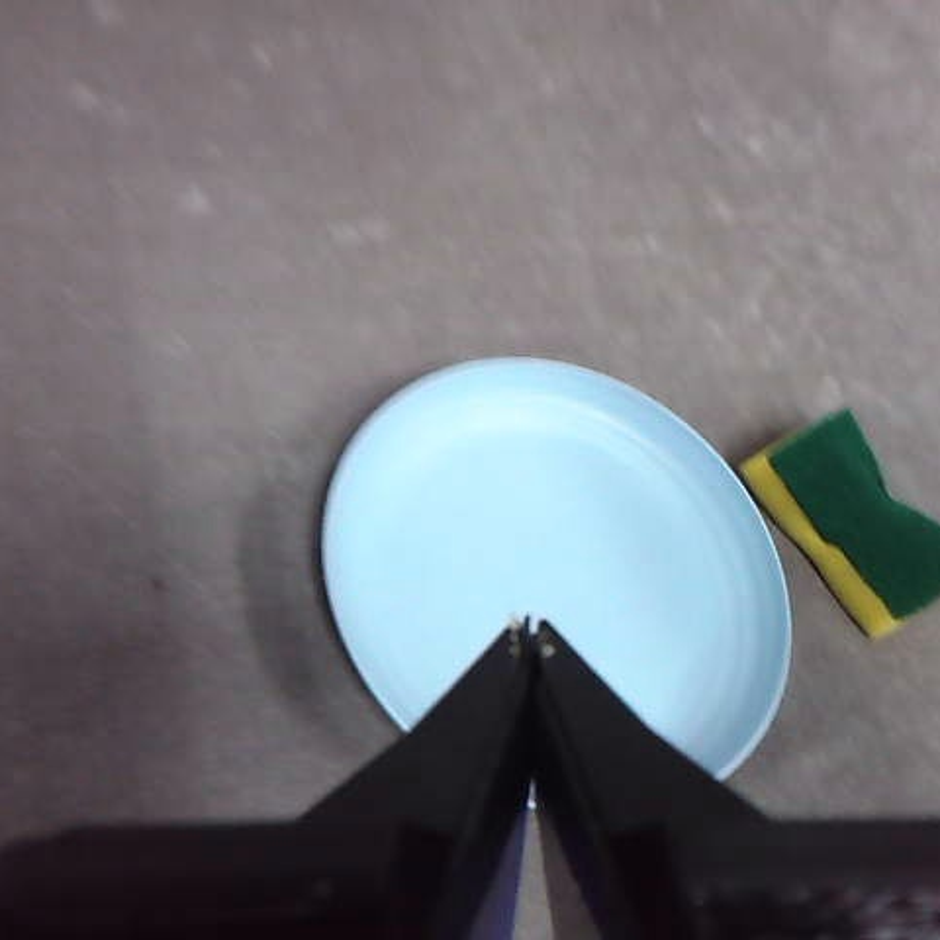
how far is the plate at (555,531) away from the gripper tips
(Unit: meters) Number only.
0.257
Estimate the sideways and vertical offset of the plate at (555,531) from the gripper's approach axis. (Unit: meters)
right 0.011 and down 0.089
